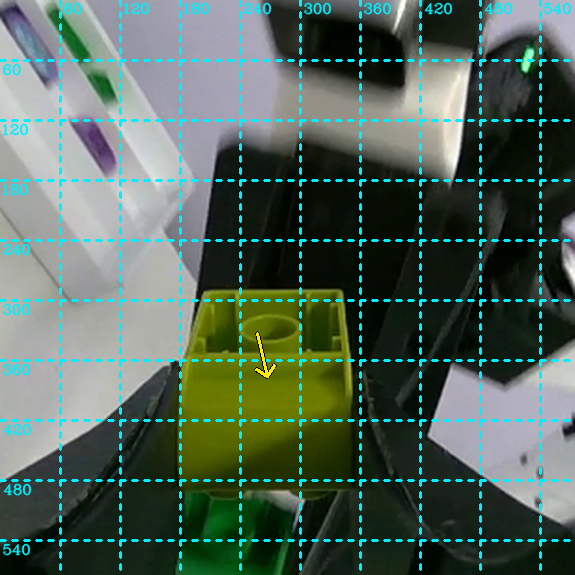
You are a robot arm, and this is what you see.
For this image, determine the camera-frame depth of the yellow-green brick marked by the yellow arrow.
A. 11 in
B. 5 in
B
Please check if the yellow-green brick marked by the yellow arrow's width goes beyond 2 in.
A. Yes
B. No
B
